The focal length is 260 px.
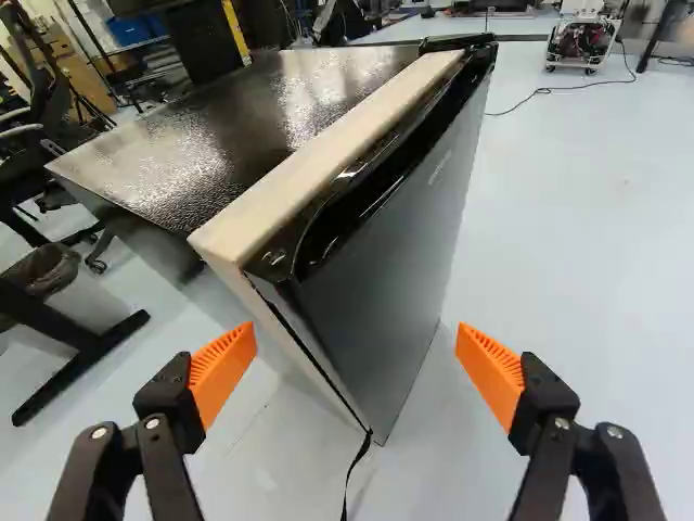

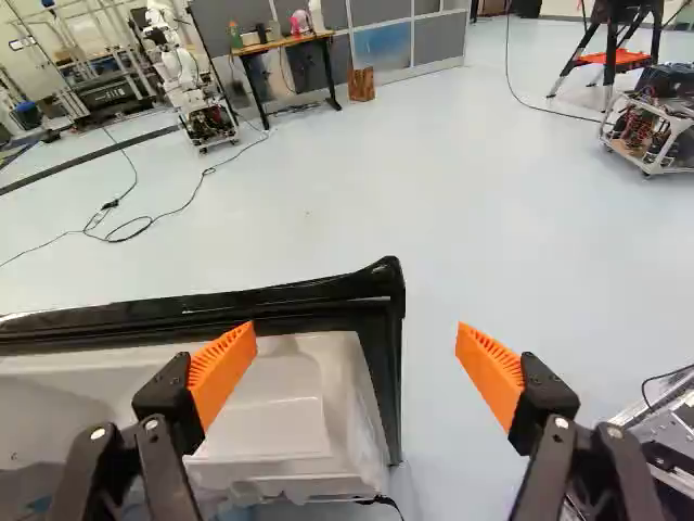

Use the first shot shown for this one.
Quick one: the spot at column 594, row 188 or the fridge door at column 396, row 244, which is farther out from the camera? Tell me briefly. Farther: the spot at column 594, row 188
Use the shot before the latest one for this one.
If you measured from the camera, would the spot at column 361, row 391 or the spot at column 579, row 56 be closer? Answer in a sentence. Pretty sure it's the spot at column 361, row 391.
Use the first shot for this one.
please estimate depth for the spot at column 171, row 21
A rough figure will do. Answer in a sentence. It's about 2.79 meters away.
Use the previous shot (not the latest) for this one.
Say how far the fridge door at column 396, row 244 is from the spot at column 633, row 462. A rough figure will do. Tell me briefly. Around 0.20 meters.
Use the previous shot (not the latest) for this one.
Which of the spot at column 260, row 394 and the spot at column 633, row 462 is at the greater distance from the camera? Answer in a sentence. The spot at column 260, row 394 is the more distant one.
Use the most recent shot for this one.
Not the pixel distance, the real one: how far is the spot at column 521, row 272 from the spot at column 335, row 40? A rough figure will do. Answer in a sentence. The distance is about 3.47 meters.
